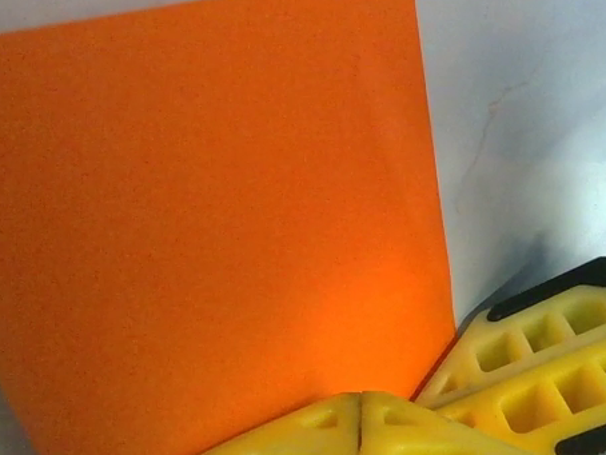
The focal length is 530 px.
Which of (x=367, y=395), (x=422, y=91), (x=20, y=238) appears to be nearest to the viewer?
(x=20, y=238)

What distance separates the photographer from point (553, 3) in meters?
0.151

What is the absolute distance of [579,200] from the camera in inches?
7.55

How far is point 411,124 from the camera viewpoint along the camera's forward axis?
0.375 ft

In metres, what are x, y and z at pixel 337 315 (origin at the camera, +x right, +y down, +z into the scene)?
(0.007, 0.018, 0.108)

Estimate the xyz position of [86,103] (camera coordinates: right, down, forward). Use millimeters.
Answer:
(-27, -16, 69)

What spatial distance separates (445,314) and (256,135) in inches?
3.05

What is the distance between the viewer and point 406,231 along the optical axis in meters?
0.120

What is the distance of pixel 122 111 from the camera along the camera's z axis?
0.073m

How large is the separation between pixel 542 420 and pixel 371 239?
56 millimetres

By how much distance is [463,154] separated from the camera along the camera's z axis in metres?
0.131

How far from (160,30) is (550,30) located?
5.00 inches

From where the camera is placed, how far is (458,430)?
0.241ft

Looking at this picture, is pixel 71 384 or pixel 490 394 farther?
pixel 490 394

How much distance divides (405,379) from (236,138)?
0.077 m

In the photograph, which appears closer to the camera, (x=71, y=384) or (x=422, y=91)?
(x=71, y=384)

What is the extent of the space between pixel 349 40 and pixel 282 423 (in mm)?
68

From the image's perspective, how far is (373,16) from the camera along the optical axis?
10.1cm

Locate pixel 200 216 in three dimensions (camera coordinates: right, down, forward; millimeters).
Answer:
(-16, -2, 83)

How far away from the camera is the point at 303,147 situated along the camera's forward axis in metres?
0.095

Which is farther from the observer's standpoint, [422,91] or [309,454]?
[422,91]

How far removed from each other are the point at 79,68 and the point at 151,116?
11 millimetres

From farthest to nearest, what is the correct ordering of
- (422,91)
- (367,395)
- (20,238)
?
(422,91) > (367,395) > (20,238)
